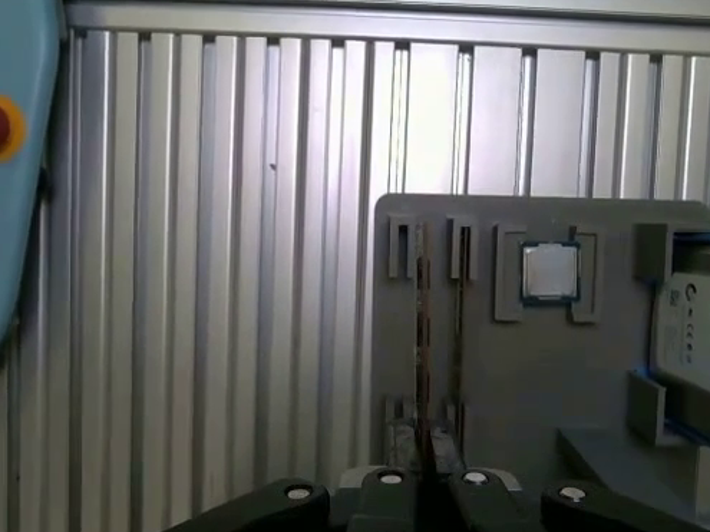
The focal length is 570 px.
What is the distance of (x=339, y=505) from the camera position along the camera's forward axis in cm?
10.9

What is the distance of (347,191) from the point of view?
0.350m

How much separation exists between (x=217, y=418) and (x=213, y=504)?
0.056 metres

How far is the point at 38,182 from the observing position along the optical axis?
328mm

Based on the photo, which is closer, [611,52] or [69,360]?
[611,52]

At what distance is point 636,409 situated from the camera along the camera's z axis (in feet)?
1.093

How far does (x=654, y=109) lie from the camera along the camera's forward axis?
0.340m

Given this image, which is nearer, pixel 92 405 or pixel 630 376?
pixel 630 376

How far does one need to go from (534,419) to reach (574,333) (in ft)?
0.193

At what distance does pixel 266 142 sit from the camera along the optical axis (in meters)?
0.352

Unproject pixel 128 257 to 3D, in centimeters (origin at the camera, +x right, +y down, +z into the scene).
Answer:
(-14.1, -0.5, 35.8)

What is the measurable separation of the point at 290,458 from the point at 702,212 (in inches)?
11.75

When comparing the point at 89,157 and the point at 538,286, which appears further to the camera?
the point at 89,157

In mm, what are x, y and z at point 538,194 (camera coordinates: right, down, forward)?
(113, -44, 344)

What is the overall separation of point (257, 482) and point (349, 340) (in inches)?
4.26

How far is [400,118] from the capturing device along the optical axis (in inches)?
13.66

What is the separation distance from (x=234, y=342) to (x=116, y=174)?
4.99 inches

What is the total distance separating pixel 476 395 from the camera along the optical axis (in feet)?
1.138

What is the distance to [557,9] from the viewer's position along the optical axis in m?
0.338

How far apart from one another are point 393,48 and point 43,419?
1.058 ft

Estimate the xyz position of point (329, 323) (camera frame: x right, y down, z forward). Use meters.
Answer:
(-0.016, 0.036, 0.355)
